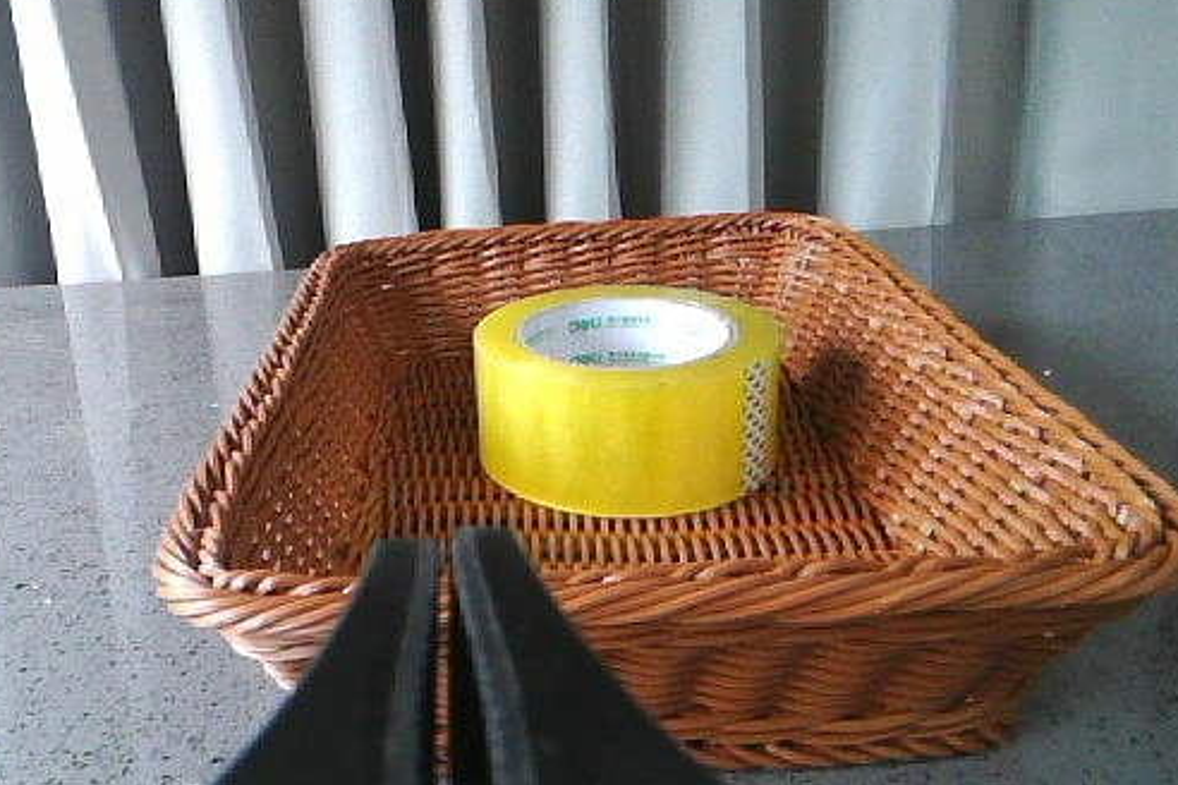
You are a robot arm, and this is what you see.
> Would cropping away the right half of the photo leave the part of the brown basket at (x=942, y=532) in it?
no
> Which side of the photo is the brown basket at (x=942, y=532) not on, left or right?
left
